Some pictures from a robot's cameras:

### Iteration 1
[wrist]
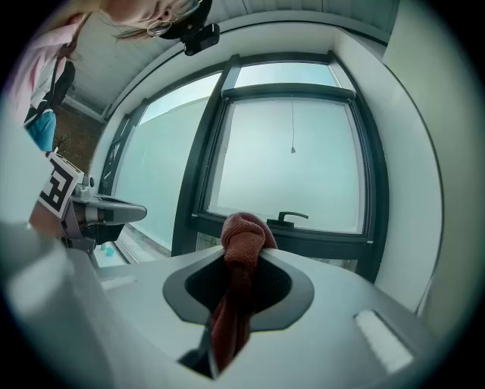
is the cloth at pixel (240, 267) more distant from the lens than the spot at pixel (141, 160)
no
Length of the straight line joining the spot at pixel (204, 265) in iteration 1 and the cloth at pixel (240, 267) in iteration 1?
about 2.7 cm

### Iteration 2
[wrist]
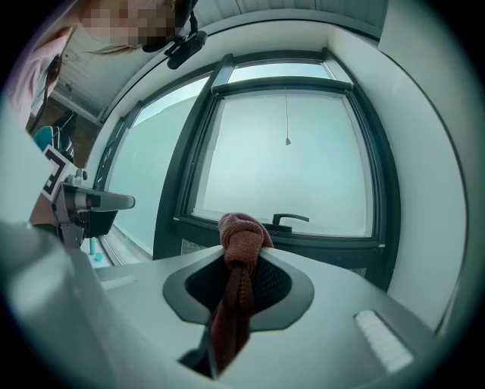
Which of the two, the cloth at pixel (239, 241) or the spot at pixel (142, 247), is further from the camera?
the spot at pixel (142, 247)
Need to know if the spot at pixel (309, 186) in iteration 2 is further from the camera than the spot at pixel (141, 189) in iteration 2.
no
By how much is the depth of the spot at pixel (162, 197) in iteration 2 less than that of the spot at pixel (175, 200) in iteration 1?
22.8 cm
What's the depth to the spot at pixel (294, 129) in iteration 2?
about 48.3 cm
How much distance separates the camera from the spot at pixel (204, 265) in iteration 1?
about 6.5 cm
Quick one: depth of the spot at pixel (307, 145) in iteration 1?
about 53.0 cm
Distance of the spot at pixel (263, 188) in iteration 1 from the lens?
about 56.6 cm
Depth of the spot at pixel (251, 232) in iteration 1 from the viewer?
about 9.4 cm
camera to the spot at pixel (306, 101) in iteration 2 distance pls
about 49.5 cm
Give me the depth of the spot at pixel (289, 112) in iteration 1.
about 57.6 cm
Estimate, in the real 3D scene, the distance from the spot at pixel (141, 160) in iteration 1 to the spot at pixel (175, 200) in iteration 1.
about 74.7 cm
